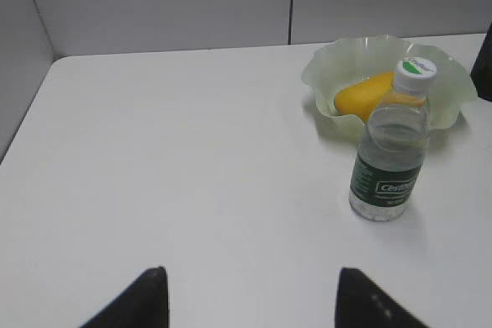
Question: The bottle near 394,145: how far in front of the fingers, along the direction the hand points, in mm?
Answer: 257 mm

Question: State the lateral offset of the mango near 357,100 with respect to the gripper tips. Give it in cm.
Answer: 14.0 cm right

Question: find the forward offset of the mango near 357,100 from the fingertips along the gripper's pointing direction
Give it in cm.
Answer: 42.4 cm

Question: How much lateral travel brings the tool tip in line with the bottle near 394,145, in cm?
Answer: 13.0 cm right

